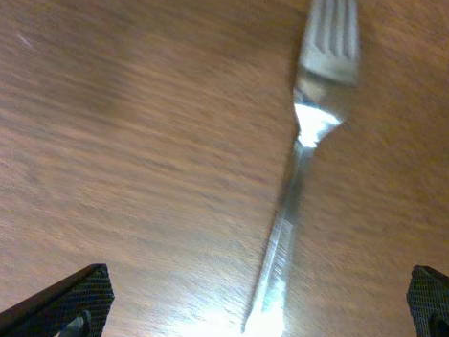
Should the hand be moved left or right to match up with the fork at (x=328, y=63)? right
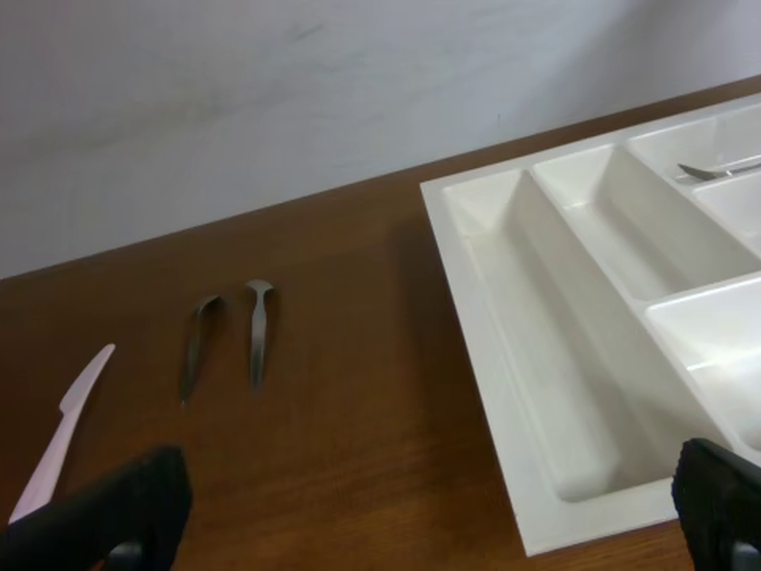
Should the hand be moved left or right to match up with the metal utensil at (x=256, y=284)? left
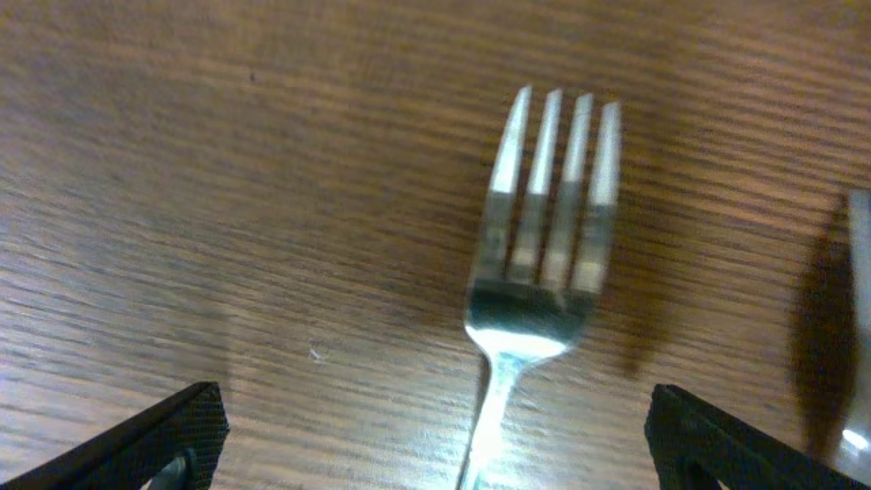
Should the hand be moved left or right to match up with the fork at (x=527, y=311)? right
